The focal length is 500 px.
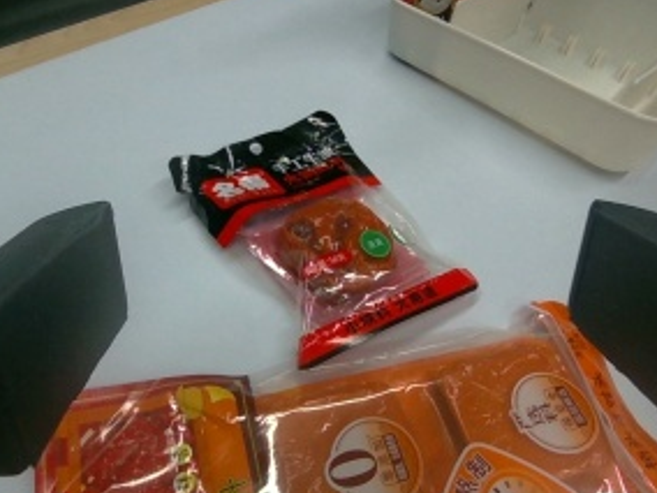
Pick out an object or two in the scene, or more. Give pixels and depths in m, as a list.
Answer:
- large orange packet (456, 443): 0.199 m
- red-orange packet (135, 464): 0.194 m
- small red-and-black packet (325, 244): 0.258 m
- tub (544, 86): 0.329 m

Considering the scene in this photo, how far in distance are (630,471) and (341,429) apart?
11.7 centimetres

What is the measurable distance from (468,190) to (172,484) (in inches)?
9.36

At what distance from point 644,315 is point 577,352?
18.4 centimetres

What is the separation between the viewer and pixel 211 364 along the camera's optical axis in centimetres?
23.3

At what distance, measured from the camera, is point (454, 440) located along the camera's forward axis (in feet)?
0.66

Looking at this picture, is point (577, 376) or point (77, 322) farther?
point (577, 376)

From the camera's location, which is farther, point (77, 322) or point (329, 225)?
point (329, 225)

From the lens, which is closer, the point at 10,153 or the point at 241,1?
the point at 10,153

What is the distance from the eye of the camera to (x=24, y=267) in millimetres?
64

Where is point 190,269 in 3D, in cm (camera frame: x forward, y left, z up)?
(26.7, 7.4, -1.2)

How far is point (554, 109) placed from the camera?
0.34m

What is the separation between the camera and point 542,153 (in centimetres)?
35.5

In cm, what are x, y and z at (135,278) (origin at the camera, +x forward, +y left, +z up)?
(25.9, 10.1, -1.7)

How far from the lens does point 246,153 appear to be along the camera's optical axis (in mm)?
311

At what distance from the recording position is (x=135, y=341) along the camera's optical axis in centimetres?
23.7

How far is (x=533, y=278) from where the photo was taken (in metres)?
0.28

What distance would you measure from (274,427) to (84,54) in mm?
337
